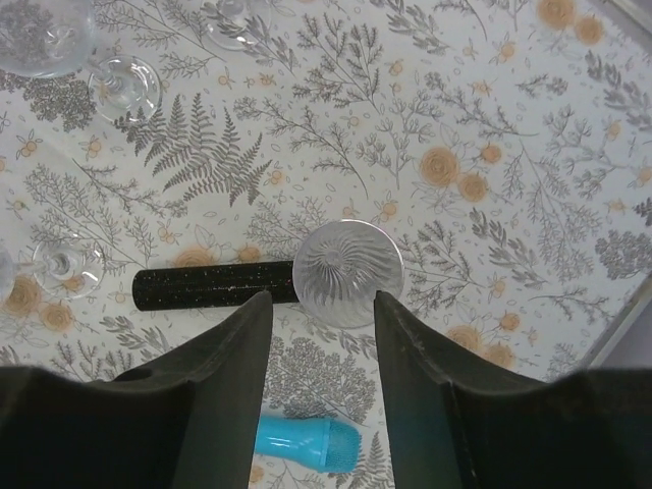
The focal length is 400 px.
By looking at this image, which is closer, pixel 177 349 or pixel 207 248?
pixel 177 349

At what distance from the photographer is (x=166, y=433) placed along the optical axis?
53 mm

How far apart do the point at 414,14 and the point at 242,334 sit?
16.05 inches

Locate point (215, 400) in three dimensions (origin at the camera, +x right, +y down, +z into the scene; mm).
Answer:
(-20, 28, 73)

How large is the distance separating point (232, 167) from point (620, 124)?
0.401 m

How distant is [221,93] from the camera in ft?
1.280

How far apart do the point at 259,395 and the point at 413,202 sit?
0.316 metres

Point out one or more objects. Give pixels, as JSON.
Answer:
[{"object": "round clear swirled glass", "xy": [348, 275]}]

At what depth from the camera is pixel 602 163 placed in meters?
0.411

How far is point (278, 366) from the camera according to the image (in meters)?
0.400

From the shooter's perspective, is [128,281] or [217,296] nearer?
[217,296]

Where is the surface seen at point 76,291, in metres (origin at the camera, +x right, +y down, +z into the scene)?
(-0.243, 0.042, 0.387)

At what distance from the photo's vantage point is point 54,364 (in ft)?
1.277

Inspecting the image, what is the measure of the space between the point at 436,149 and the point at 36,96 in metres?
0.394

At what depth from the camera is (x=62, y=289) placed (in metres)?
0.386

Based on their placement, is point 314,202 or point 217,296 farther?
point 314,202

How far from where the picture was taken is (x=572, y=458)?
1.37 inches

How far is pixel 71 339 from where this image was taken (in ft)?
1.277
